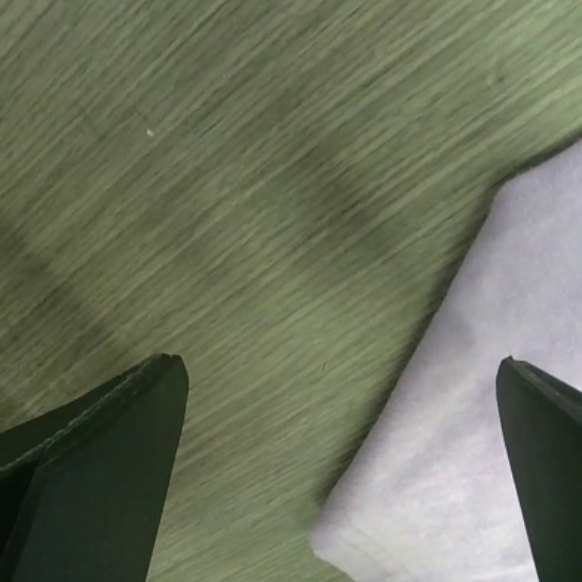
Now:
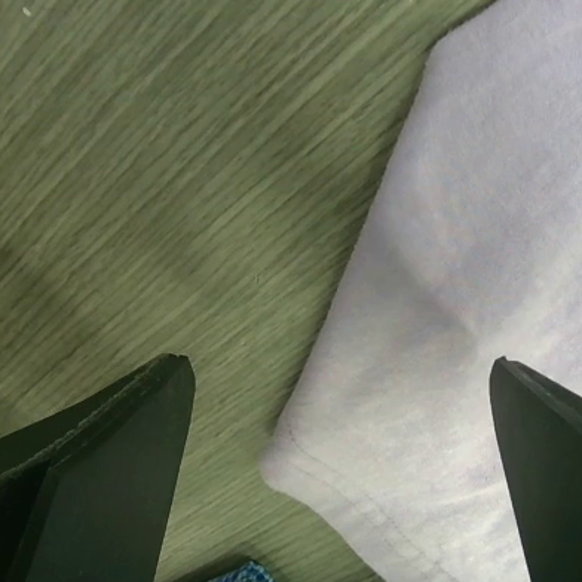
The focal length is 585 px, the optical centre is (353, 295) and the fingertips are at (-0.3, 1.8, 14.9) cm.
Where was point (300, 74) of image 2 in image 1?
[382, 198]
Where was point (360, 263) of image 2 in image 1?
[422, 361]
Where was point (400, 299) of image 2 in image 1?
[455, 394]
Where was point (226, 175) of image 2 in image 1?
[306, 277]
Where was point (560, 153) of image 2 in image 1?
out of view
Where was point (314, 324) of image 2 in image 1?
[370, 409]
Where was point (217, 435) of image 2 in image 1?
[268, 503]
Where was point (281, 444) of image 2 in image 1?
[332, 518]
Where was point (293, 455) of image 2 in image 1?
[342, 528]
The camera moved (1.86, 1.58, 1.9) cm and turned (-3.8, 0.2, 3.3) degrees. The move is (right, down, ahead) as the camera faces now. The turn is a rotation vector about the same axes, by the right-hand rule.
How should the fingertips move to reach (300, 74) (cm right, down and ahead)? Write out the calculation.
In image 1: (382, 198)
Lens distortion: small
With the camera's turn undone = (382, 198) rotated by (3.8, -0.2, -3.3) degrees = (373, 156)
Parallax in y = 156 - 74 = 82 px
Pixels from centre = 156 - 295 = -139 px
Depth = (focal length * move down - pixels from centre * move ahead) / parallax = (585 * 1.58 - (-139) * 1.9) / 82 = (924.3 - (-264.1)) / 82 = 1188.4 / 82 = 14.5 cm
Right of the camera = (x - centre x) * depth / focal length = (300 - 353) * 14.5 / 585 = -1.3 cm
Down from the camera = (y - centre y) * depth / focal length = (74 - 295) * 14.5 / 585 = -5.5 cm
Offset = (right, down, depth) - fingertips = (-1.3, -5.5, 14.5) - (-0.3, 1.8, 14.9) = (-1.0, -7.3, -0.4) cm
Between the fingers? no
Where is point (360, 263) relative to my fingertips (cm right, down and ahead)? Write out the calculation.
In image 1: (422, 361)
Lens distortion: small
With the camera's turn undone = (422, 361) rotated by (3.8, -0.2, -3.3) degrees = (422, 318)
Parallax in x = 422 - 360 = 62 px
Pixels from centre = 422 - 353 = 69 px
Depth = (focal length * move right - pixels from centre * move ahead) / parallax = (585 * 1.86 - 69 * 1.9) / 62 = (1088.1 - 131.1) / 62 = 957 / 62 = 15.4 cm
Right of the camera = (x - centre x) * depth / focal length = (360 - 353) * 15.4 / 585 = 0.2 cm
Down from the camera = (y - centre y) * depth / focal length = (263 - 295) * 15.4 / 585 = -0.8 cm
Offset = (right, down, depth) - fingertips = (0.2, -0.8, 15.4) - (-0.3, 1.8, 14.9) = (0.5, -2.6, 0.5) cm
Between the fingers? no
